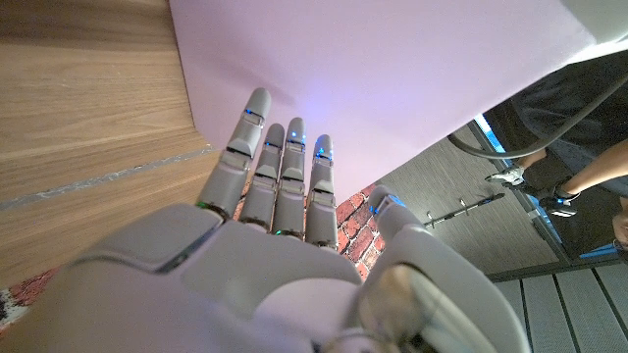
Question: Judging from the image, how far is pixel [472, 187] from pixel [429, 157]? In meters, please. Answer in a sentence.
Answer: It's about 0.42 m.

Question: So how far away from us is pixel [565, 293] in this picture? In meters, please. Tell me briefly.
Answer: About 1.56 m.

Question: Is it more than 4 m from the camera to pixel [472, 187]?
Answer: No

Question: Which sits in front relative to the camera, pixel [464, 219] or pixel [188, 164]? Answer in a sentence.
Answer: Pretty sure it's pixel [188, 164].

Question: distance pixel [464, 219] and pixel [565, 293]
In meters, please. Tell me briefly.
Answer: Around 0.74 m.

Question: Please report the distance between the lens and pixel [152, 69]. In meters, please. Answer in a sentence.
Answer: Its depth is about 0.20 m.

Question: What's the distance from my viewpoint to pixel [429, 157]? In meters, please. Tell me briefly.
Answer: Estimated at 1.99 m.

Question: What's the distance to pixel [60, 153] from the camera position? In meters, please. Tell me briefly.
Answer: Roughly 0.21 m.

